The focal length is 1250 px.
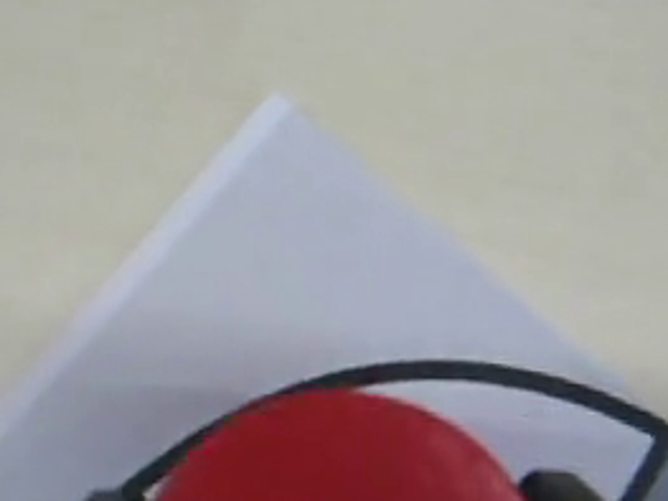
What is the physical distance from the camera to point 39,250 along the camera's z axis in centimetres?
16.2

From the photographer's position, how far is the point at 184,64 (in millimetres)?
166

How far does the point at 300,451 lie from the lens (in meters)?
0.106

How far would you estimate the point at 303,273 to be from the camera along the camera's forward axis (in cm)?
15.9

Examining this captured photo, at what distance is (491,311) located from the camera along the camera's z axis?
0.511ft

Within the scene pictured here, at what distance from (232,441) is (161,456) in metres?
0.050

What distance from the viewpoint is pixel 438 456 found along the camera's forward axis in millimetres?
107

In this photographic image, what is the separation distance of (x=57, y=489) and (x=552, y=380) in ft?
0.207

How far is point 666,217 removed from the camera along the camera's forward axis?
0.514 feet

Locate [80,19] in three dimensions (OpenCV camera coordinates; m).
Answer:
(-0.034, -0.031, 0.168)

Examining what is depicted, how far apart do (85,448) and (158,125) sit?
0.043 m

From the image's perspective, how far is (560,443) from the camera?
0.499 feet

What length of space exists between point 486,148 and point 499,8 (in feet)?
0.061

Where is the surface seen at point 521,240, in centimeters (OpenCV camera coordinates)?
(2.3, -0.1, 15.7)

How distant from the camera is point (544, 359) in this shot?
154mm

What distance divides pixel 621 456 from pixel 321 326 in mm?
39

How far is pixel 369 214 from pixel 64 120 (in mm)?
43

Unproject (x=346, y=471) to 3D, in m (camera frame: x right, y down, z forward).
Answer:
(0.001, 0.019, 0.105)
